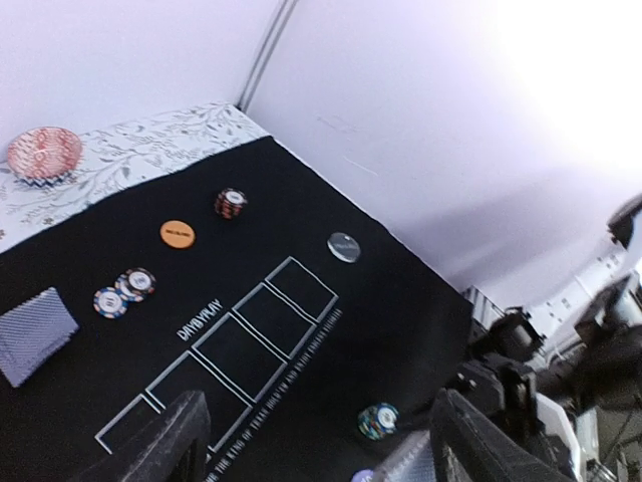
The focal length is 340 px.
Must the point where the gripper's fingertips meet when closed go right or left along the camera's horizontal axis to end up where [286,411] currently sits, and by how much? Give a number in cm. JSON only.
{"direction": "left", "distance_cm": 3.8}

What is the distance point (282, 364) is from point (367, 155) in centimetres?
51.3

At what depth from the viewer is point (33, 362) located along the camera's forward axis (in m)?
0.25

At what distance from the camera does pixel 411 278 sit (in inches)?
25.62

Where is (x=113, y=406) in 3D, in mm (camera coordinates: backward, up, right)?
(-273, -170, -206)

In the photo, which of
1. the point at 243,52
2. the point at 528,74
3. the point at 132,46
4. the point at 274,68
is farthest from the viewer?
the point at 274,68

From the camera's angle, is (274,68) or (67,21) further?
(274,68)

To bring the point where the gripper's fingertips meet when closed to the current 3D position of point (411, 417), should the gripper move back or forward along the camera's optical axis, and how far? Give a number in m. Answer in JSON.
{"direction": "forward", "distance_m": 0.122}

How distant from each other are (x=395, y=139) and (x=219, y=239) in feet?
1.43

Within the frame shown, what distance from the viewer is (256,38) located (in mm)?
699

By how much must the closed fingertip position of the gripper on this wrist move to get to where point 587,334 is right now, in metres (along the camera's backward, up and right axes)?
(-0.145, -0.038, 0.247)

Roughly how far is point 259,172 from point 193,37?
0.30 m

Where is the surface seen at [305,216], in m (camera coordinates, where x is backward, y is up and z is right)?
(-0.625, 0.037, -0.024)

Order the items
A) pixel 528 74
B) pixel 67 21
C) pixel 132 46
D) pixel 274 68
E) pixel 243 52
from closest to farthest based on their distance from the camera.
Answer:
pixel 67 21 → pixel 132 46 → pixel 528 74 → pixel 243 52 → pixel 274 68

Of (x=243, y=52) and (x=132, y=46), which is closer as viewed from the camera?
(x=132, y=46)

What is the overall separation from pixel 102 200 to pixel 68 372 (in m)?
0.25

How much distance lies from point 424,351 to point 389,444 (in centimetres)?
18.6

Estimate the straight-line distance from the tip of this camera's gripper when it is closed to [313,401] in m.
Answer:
0.33

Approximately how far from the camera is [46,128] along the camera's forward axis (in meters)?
0.39

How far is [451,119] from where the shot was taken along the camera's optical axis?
0.63m

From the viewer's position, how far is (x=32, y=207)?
357 millimetres

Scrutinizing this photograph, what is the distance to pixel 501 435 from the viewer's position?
0.06 m

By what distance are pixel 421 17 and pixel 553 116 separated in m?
0.32

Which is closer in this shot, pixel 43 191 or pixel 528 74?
pixel 43 191

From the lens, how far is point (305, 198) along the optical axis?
0.66 meters

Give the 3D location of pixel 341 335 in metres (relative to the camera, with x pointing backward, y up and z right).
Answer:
(-0.478, -0.142, 0.033)

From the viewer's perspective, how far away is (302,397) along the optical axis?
38.5 cm
